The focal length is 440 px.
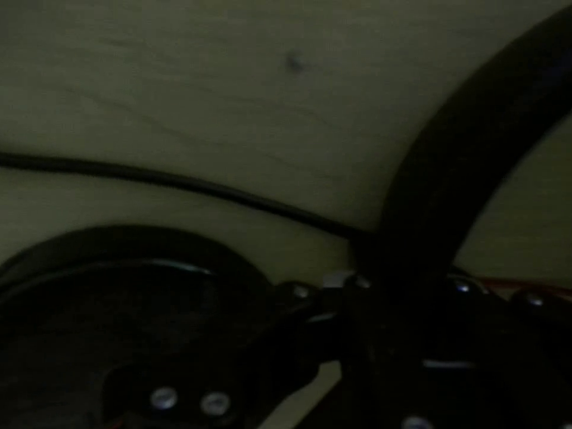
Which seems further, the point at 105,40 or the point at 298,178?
the point at 298,178

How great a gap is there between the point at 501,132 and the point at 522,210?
0.261 ft

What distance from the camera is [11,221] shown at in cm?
15.0

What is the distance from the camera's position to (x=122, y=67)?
0.13 m

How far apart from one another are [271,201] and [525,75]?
8.7cm

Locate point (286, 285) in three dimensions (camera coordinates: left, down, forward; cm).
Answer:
(0.0, 2.1, 12.8)

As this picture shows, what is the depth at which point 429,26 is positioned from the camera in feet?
0.43

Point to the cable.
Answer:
[194,185]

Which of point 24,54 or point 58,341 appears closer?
point 24,54

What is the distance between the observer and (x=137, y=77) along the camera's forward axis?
130mm

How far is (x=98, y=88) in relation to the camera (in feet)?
0.43

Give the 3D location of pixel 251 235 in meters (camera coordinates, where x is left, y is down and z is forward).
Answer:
(0.013, 0.008, 0.165)

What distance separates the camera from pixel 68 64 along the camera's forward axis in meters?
0.13

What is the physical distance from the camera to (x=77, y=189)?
0.15 m

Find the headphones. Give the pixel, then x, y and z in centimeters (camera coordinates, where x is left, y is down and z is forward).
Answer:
(486,137), at (-5.2, -2.0, 11.0)

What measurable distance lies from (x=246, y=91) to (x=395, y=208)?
5.9 centimetres

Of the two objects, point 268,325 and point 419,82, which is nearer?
point 268,325

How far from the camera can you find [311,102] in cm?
14.0

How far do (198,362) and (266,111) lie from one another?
0.08 m
